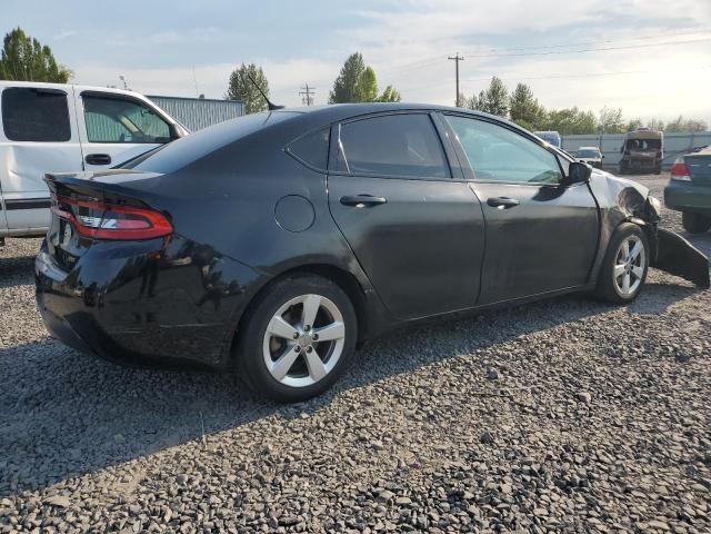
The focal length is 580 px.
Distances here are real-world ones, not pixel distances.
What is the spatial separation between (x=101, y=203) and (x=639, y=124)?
8829cm

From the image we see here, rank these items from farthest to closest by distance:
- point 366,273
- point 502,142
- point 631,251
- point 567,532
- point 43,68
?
point 43,68 → point 631,251 → point 502,142 → point 366,273 → point 567,532

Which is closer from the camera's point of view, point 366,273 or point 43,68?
point 366,273

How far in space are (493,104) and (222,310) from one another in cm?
6669

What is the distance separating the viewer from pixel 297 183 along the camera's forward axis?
2906mm

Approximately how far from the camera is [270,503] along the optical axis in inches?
85.3

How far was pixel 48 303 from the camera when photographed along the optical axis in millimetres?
2822

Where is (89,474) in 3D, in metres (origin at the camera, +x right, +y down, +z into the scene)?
(-1.08, 0.84, 2.35)

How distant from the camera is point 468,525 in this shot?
2.04 meters

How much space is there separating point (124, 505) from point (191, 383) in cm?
108

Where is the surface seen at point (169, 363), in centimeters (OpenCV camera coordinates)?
(-88, 45, 272)

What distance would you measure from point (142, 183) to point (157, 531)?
1.47 meters

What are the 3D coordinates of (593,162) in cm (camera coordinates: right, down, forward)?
(1173, -511, 2839)

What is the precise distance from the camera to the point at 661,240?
5.12 meters

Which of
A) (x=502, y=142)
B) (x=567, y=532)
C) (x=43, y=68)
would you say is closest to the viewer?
(x=567, y=532)

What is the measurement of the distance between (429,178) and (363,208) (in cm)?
56

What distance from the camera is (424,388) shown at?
314 centimetres

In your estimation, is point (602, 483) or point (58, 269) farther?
point (58, 269)

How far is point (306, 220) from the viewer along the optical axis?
9.43 ft

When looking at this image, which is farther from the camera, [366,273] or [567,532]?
[366,273]

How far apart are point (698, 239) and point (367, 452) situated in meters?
7.49

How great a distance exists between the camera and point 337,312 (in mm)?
3012

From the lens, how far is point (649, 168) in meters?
31.2
